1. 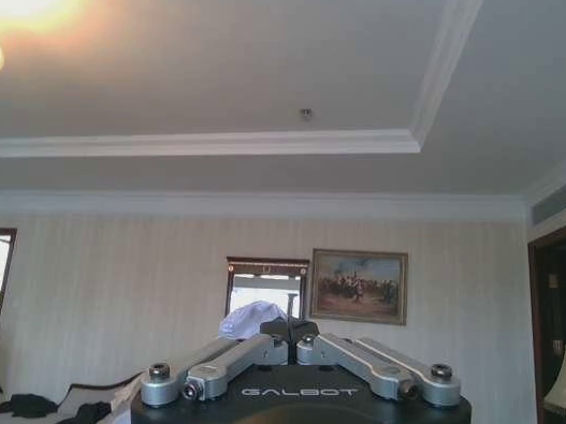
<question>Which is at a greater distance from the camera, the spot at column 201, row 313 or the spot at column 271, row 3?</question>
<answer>The spot at column 201, row 313</answer>
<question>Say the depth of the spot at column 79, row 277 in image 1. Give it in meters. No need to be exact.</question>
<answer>About 4.1 m</answer>
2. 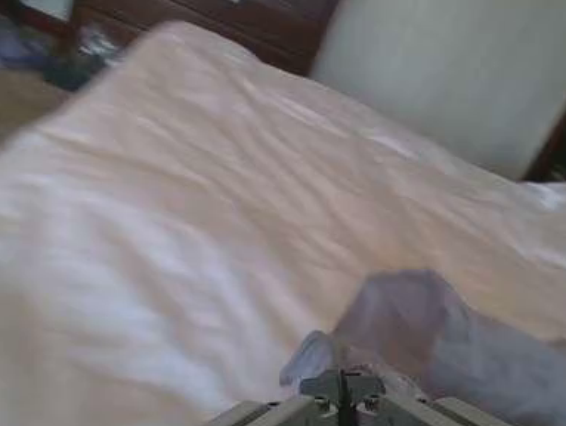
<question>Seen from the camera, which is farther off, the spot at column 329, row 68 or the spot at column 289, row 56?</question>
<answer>The spot at column 329, row 68</answer>
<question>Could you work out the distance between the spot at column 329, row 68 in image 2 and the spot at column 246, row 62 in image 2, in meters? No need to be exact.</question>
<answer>About 2.1 m</answer>
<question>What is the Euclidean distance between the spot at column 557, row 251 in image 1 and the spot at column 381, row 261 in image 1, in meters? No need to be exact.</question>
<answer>About 1.3 m</answer>
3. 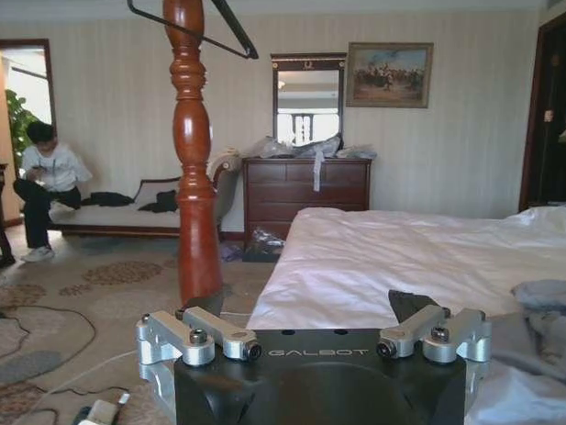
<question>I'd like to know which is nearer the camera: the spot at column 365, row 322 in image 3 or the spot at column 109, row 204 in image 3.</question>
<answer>The spot at column 365, row 322 in image 3</answer>
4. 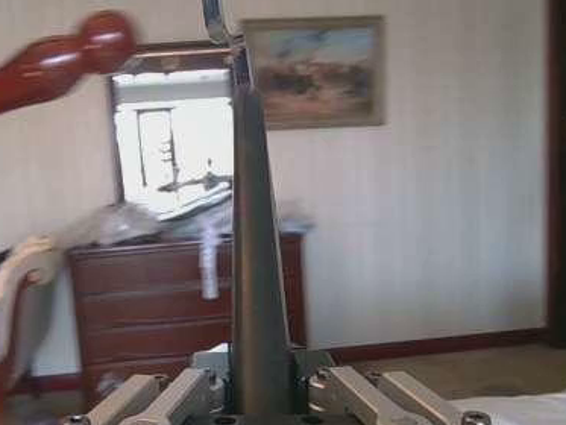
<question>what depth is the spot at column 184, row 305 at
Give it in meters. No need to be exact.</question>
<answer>About 2.9 m</answer>
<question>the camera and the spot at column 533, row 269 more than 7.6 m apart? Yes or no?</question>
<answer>No</answer>
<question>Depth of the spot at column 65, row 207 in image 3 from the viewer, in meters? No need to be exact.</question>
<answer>About 3.3 m</answer>
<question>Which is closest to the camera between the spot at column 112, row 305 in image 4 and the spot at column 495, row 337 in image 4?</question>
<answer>The spot at column 112, row 305 in image 4</answer>
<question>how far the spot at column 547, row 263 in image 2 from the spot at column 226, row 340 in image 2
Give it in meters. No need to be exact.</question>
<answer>About 0.8 m</answer>
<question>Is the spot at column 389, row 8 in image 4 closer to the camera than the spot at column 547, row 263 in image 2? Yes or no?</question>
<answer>No</answer>
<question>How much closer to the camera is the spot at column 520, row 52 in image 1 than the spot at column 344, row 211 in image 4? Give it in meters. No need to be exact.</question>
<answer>1.7 m</answer>
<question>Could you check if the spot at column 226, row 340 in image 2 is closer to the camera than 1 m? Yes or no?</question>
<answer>Yes</answer>
